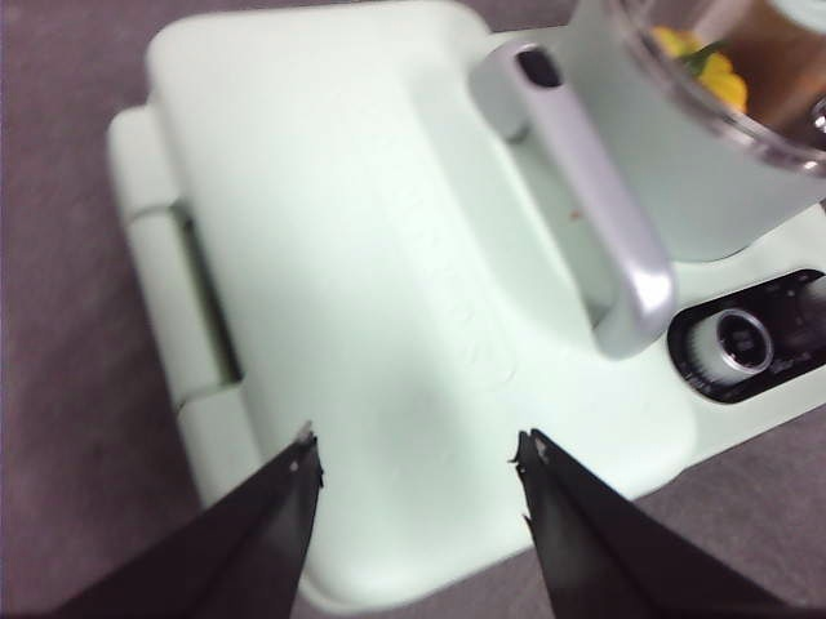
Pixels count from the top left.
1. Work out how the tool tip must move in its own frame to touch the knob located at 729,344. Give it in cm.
It's 14.3 centimeters to the right, 4.0 centimeters down and 13.6 centimeters forward.
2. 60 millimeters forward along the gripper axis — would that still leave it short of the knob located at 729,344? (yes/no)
yes
